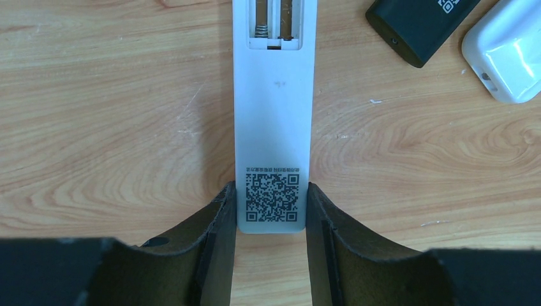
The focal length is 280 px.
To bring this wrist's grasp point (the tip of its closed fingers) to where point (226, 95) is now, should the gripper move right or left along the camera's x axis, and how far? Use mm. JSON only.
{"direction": "left", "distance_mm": 24}

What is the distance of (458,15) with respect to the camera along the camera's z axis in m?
0.130

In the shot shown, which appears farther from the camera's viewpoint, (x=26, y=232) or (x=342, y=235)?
(x=26, y=232)

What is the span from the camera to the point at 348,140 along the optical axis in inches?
6.08

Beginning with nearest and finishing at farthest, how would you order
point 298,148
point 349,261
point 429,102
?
point 349,261, point 298,148, point 429,102

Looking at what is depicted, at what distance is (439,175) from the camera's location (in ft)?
0.545

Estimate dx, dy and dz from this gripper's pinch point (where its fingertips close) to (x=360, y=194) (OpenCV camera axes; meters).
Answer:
(0.052, 0.006, 0.014)

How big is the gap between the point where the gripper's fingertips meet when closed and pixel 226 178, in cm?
2.6

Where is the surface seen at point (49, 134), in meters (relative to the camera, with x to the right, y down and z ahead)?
(-0.113, -0.011, 0.137)

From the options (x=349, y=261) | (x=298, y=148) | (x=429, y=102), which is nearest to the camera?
(x=349, y=261)

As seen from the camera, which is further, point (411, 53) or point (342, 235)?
point (411, 53)

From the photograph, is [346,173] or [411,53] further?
[346,173]

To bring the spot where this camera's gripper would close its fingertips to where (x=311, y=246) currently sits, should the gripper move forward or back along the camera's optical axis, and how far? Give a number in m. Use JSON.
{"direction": "back", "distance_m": 0.029}

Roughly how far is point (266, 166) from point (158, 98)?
2.56 inches

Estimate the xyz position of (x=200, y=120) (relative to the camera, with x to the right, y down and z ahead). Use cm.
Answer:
(-3.9, -1.8, 14.3)

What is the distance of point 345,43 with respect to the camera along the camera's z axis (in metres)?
0.141

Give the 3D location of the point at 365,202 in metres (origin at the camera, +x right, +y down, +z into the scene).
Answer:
(0.054, 0.028, 0.165)

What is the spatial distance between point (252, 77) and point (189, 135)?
0.160 feet

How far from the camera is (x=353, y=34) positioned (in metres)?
0.141

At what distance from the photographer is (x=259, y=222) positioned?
0.446ft

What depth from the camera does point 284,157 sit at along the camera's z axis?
12.9 cm

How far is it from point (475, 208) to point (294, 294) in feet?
0.422

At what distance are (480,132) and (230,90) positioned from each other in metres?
0.147

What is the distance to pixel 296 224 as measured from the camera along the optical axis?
0.452 ft

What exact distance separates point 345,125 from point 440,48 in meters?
0.065

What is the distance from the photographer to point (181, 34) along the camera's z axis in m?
0.132

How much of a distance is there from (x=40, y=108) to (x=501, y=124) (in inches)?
9.88
